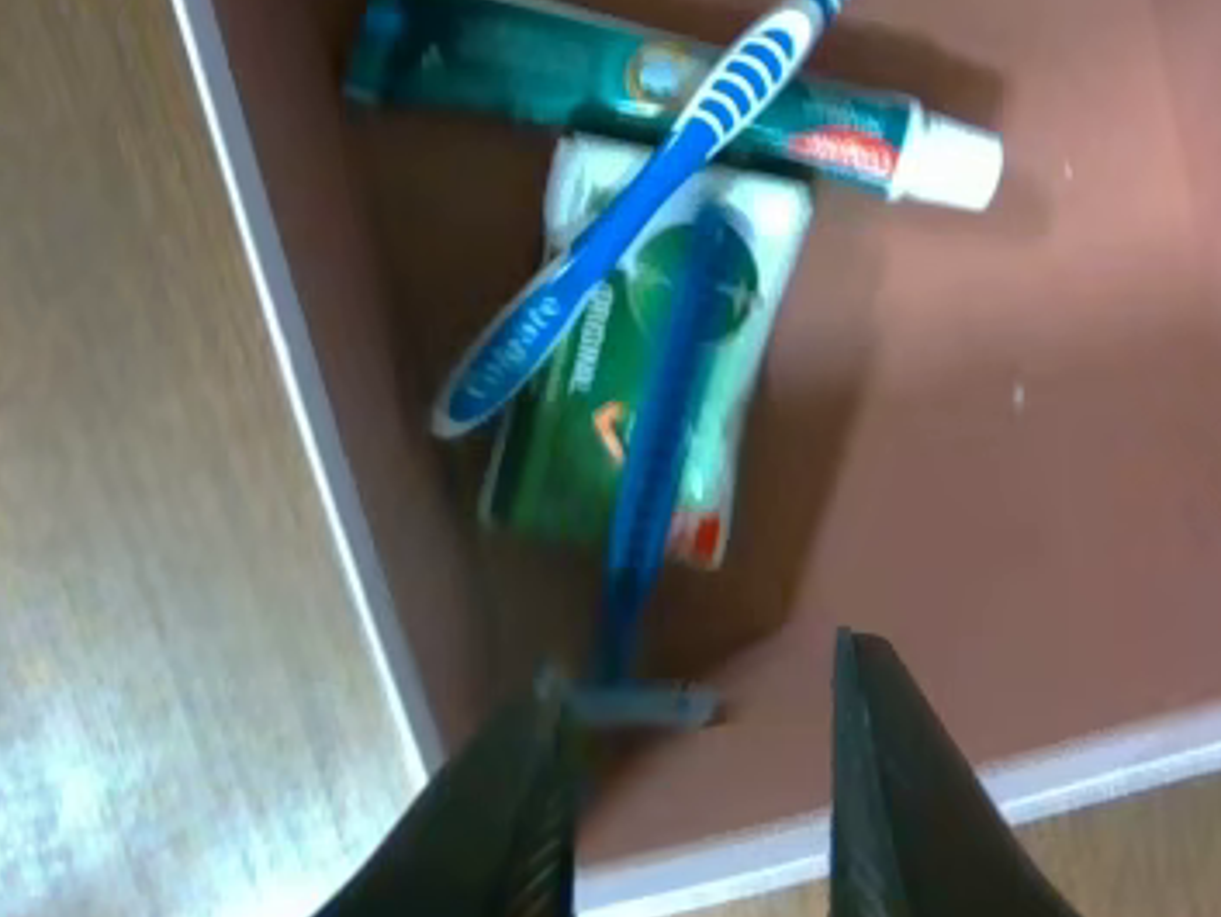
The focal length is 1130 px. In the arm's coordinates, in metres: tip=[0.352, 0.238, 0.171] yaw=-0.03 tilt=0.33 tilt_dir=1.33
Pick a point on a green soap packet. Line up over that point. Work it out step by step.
Green soap packet: pixel (568, 423)
Going straight down, the gripper lands at: (615, 388)
Gap right in the image: about -0.011 m
Gap up in the image: about -0.007 m
Image right, in the arm's axes = (cos(yaw), sin(yaw)) = (cos(-0.03), sin(-0.03)) = (1.000, -0.030)
Image up, in the arm's axes = (-sin(yaw), cos(yaw)) = (0.030, 1.000)
Move = gap right * image right + gap up * image up = -0.011 * (1.000, -0.030) + (-0.007) * (0.030, 1.000) = (-0.011, -0.007) m
Goal = tip + move = (0.352, 0.238) + (-0.011, -0.007) = (0.341, 0.231) m
Length of the move = sqrt((-0.011)^2 + (-0.007)^2) = 0.013 m
Already lined up (within 0.02 m)? 0.013 < 0.02, so yes
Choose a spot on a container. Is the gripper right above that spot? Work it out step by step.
Container: pixel (1129, 475)
Going straight down, the gripper lands at: (615, 388)
Gap right in the image: about 0.130 m
Gap up in the image: about -0.029 m
Image right, in the arm's axes = (cos(yaw), sin(yaw)) = (cos(-0.03), sin(-0.03)) = (1.000, -0.030)
Image up, in the arm's axes = (-sin(yaw), cos(yaw)) = (0.030, 1.000)
Move = gap right * image right + gap up * image up = 0.130 * (1.000, -0.030) + (-0.029) * (0.030, 1.000) = (0.129, -0.033) m
Goal = tip + move = (0.352, 0.238) + (0.129, -0.033) = (0.481, 0.205) m
Length of the move = sqrt(0.129^2 + (-0.033)^2) = 0.133 m
Lined up (within 0.02 m)? 0.133 >= 0.02, so no
